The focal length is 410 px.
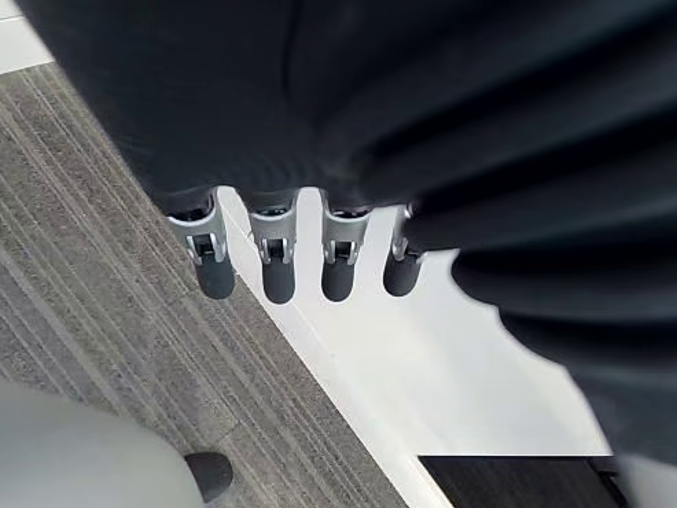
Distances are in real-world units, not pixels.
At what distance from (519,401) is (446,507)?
0.389m

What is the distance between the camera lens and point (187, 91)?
0.214 ft

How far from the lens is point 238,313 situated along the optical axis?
2.262 feet

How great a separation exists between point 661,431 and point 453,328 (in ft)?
1.463

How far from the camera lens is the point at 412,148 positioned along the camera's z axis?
0.066 meters

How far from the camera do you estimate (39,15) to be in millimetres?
55

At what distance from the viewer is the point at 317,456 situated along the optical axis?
690 mm

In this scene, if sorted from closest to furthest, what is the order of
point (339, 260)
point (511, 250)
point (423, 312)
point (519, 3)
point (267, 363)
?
1. point (519, 3)
2. point (511, 250)
3. point (339, 260)
4. point (423, 312)
5. point (267, 363)

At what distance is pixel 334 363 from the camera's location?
0.729 metres

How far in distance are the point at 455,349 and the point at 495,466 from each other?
0.715 feet

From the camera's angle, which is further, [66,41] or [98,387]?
[98,387]

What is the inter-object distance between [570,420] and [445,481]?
0.346m

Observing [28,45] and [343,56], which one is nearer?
[343,56]

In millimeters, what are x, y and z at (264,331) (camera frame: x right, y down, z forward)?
(-130, 132, 705)

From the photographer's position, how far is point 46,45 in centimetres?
6.1

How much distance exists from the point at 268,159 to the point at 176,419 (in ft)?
2.016

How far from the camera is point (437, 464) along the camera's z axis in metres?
0.717

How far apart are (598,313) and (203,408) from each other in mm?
644

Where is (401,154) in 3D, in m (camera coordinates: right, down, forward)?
(0.010, -0.016, 0.068)

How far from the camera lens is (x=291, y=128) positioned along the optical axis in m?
0.071

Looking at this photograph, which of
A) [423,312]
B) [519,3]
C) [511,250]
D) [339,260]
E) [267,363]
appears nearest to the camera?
[519,3]

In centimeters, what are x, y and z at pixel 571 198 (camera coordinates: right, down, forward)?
(3.2, -0.8, 5.9)

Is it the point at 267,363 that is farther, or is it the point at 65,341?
the point at 267,363
